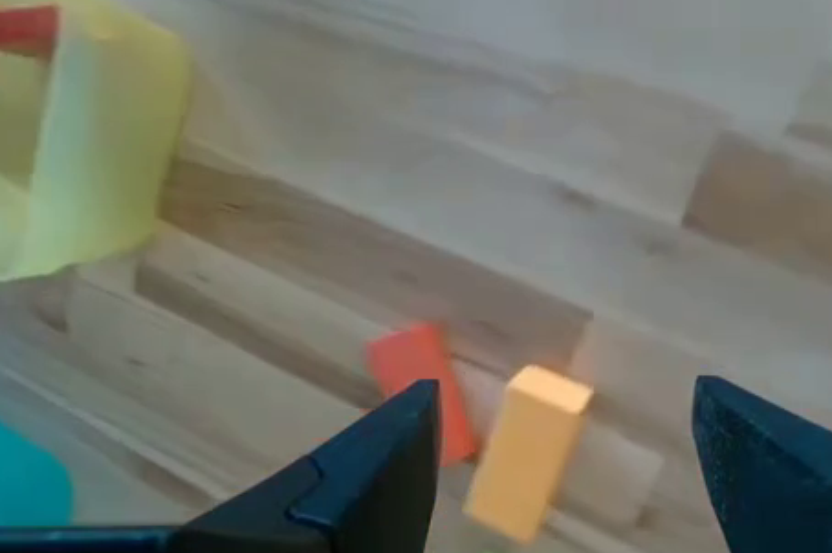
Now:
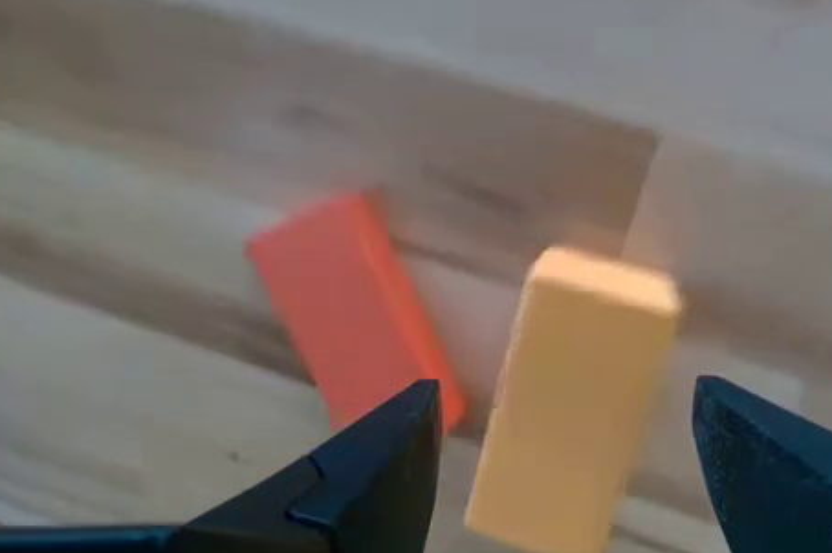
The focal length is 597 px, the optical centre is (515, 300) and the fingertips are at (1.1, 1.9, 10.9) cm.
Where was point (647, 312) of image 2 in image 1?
[563, 408]
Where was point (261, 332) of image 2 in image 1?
[367, 392]
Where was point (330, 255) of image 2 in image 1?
[412, 357]
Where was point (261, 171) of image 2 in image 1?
[381, 304]
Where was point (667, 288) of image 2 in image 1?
[585, 395]
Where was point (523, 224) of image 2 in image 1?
[516, 350]
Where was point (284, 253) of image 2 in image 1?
[386, 350]
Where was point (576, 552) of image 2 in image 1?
[525, 536]
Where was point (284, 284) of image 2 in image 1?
[384, 367]
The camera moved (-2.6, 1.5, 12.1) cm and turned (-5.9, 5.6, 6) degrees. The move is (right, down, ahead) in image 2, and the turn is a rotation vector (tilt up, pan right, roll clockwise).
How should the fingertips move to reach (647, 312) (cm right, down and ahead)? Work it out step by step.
Match in image 1: (563, 408)
Lens distortion: small
With the camera's turn undone = (563, 408) rotated by (5.9, -5.6, -6) degrees = (512, 343)
Shift in x = 512 - 647 = -135 px
Pixels from centre = 512 - 515 = -3 px
Depth = (focal length * move right - pixels from centre * move ahead) / shift = (597 * (-2.6) - (-3) * 12.1) / (-135) = (-1552.2 - (-36.3)) / (-135) = -1515.9 / (-135) = 11.2 cm
Right of the camera = (x - centre x) * depth / focal length = (647 - 515) * 11.2 / 597 = 2.5 cm
Down from the camera = (y - centre y) * depth / focal length = (312 - 300) * 11.2 / 597 = 0.2 cm
From the fingertips = (right, down, depth) - fingertips = (2.5, 0.2, 11.2) - (1.1, 1.9, 10.9) = (1.4, -1.7, 0.3) cm
Between the fingers? maybe
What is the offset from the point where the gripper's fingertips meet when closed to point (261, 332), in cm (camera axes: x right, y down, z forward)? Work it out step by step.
Match in image 1: (367, 392)
Lens distortion: small
With the camera's turn undone = (367, 392) rotated by (5.9, -5.6, -6) degrees = (313, 350)
Shift in x = 313 - 261 = 52 px
Pixels from centre = 313 - 515 = -202 px
Depth = (focal length * move right - pixels from centre * move ahead) / shift = (597 * (-2.6) - (-202) * 12.1) / 52 = (-1552.2 - (-2444.2)) / 52 = 892 / 52 = 17.2 cm
Right of the camera = (x - centre x) * depth / focal length = (261 - 515) * 17.2 / 597 = -7.3 cm
Down from the camera = (y - centre y) * depth / focal length = (332 - 300) * 17.2 / 597 = 0.9 cm
From the fingertips = (right, down, depth) - fingertips = (-7.3, 0.9, 17.2) - (1.1, 1.9, 10.9) = (-8.4, -1.0, 6.3) cm
Between the fingers? no
